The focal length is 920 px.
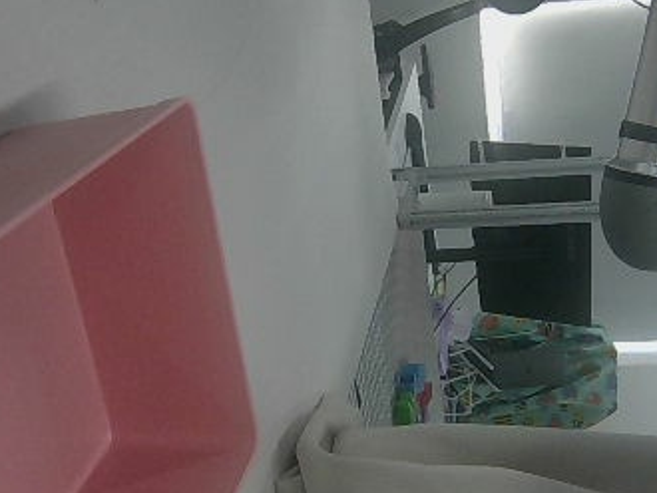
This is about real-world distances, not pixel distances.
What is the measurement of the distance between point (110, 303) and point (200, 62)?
0.983 ft

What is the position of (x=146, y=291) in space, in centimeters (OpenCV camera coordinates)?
(-11.3, 2.8, 57.3)

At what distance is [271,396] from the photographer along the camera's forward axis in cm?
97.0

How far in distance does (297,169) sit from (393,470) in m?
0.381

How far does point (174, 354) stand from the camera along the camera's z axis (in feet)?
1.931

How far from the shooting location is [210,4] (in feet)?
2.755

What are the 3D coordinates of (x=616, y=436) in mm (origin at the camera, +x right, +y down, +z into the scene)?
(318, 210, 1003)

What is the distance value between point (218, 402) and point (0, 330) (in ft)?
0.489

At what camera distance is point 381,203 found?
5.352 ft

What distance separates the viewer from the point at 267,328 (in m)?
0.965

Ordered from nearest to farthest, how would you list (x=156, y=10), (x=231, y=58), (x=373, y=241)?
(x=156, y=10) < (x=231, y=58) < (x=373, y=241)

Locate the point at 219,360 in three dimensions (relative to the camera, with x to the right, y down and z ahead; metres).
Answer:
(-0.068, 0.072, 0.583)

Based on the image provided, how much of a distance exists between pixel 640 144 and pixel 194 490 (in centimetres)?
80.6

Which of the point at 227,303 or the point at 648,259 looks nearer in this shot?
the point at 227,303

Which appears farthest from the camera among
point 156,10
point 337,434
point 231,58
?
point 337,434

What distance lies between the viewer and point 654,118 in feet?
3.727

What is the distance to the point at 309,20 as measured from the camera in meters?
1.184

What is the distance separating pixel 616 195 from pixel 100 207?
31.54 inches

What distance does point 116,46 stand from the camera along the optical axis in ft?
2.153

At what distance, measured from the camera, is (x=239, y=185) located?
900mm

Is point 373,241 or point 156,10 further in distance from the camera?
point 373,241

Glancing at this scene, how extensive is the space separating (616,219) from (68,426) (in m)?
0.830

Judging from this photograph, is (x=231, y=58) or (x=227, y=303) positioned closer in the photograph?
(x=227, y=303)
